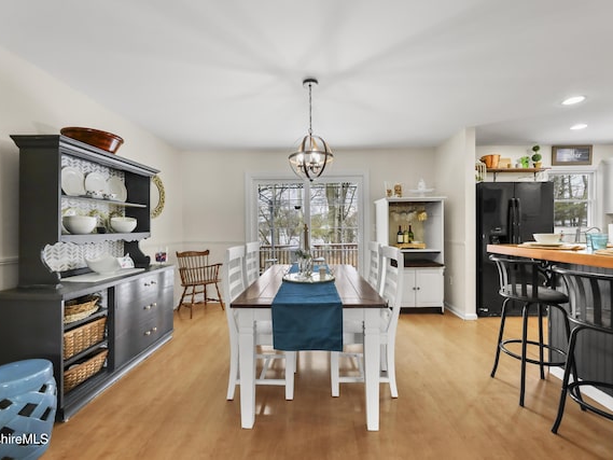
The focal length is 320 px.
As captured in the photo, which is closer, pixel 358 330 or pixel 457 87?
pixel 358 330

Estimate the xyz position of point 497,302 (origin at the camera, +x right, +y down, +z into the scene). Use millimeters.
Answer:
(2508, 949, 4105)

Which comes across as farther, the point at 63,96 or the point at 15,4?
the point at 63,96

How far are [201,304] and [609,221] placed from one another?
6271 millimetres

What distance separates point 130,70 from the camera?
249 centimetres

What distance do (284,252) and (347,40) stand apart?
3423 millimetres

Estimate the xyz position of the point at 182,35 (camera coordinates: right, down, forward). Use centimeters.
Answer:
(-79, -125, 203)

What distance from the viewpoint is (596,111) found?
134 inches

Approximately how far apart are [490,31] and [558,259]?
1.50 m

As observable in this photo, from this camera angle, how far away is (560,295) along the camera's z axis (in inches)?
81.2

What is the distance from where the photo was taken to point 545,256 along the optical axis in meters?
2.04

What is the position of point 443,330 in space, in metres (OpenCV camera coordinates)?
(1.59, 1.16, 3.64)

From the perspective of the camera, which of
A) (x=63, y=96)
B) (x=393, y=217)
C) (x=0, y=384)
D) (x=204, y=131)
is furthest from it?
(x=393, y=217)

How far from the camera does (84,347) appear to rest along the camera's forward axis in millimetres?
2232

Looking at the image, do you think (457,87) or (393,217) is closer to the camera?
(457,87)

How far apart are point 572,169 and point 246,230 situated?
5107 mm

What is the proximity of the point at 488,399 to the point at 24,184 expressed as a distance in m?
3.51

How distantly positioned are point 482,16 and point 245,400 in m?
2.67

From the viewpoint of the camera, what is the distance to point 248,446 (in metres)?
1.75

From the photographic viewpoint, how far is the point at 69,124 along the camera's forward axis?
2777 mm

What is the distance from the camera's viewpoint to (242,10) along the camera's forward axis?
181 cm

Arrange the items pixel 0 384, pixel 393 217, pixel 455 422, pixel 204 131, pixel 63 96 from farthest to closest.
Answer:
pixel 393 217 > pixel 204 131 > pixel 63 96 > pixel 455 422 > pixel 0 384

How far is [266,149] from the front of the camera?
16.1 feet
